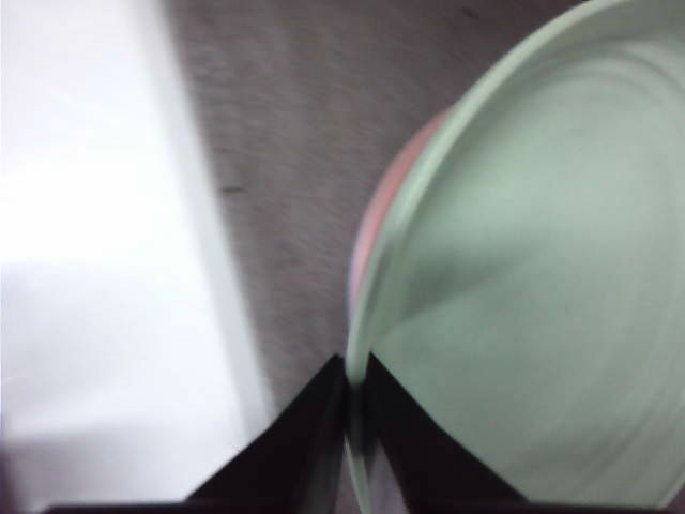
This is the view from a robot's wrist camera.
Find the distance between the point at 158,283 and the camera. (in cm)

22.9cm.

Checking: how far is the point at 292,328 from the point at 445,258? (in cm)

12.6cm.

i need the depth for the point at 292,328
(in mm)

241mm.

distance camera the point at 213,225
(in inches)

9.2in.

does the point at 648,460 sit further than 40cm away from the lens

No.

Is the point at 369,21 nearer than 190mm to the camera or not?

No.

